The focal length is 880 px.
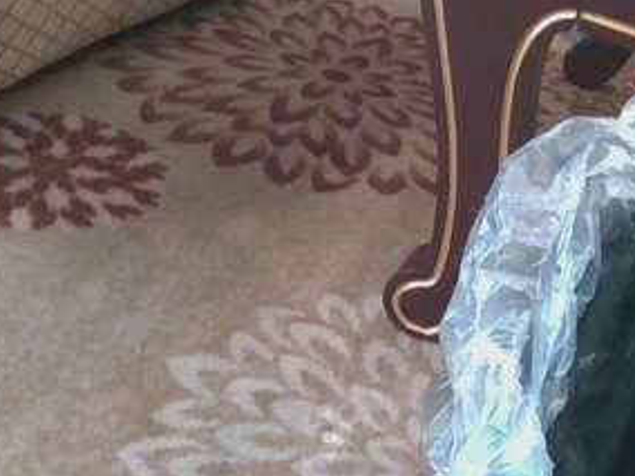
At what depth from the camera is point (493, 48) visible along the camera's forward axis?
24.89 inches

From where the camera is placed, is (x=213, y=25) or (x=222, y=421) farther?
(x=213, y=25)

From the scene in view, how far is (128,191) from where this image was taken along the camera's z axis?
90.4 cm

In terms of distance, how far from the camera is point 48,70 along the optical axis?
3.539 ft

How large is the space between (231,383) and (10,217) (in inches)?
11.13

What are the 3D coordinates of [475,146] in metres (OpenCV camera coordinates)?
(0.122, -0.071, 0.676)

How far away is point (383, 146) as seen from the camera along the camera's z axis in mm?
1061

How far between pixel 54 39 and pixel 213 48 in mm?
263

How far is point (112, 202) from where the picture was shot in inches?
34.86

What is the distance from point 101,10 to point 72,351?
482mm

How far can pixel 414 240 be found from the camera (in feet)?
2.974

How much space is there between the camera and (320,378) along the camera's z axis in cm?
71.8

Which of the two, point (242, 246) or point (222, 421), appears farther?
point (242, 246)

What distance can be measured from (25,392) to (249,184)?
1.162 ft

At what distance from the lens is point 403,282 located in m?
0.765

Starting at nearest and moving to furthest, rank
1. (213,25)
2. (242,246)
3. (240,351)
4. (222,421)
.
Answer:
1. (222,421)
2. (240,351)
3. (242,246)
4. (213,25)

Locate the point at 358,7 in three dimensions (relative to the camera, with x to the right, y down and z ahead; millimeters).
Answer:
(69, -363, 1422)

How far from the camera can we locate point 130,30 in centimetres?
119.9

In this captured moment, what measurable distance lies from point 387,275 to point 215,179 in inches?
8.60

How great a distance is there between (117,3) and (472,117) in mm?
555

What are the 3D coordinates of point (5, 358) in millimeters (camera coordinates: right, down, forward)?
(-232, 92, 693)

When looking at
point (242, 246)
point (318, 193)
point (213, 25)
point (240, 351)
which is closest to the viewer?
point (240, 351)
